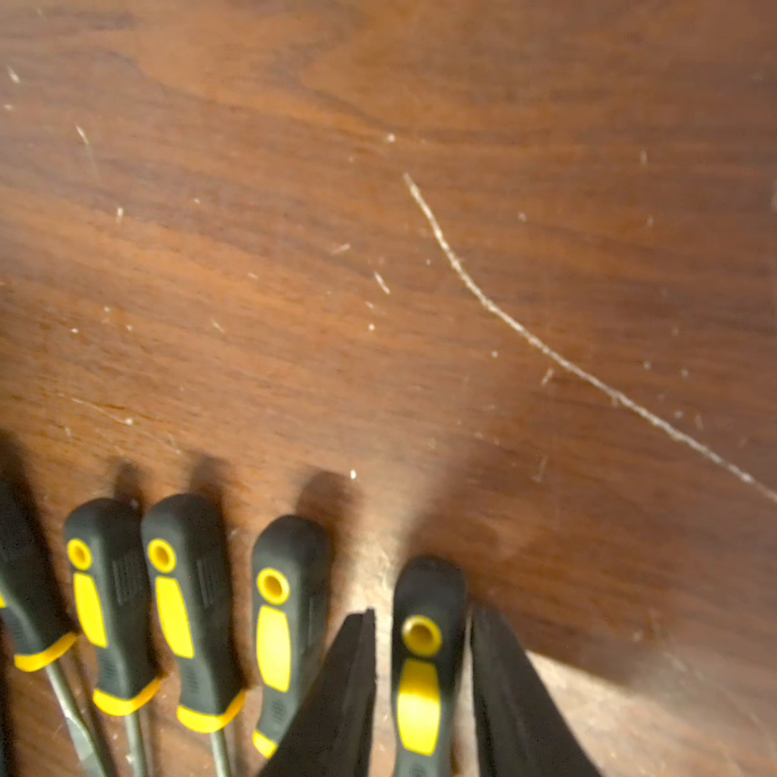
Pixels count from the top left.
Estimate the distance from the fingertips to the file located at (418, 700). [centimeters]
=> 1.1 centimeters
